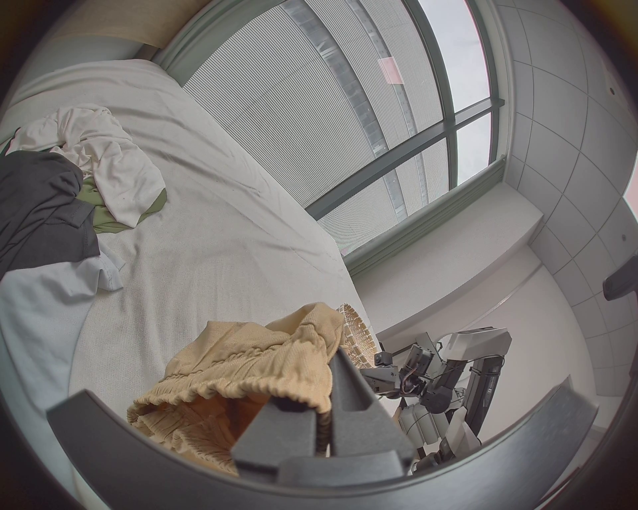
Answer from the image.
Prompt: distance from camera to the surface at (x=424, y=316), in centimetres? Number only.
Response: 198.0

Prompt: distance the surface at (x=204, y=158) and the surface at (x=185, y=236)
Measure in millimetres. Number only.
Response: 355

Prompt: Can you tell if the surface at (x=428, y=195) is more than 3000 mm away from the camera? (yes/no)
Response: No

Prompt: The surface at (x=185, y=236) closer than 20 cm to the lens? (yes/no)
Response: No

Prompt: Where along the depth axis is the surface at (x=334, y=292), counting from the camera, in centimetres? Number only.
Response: 85.6

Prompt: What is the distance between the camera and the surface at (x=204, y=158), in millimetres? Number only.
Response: 465

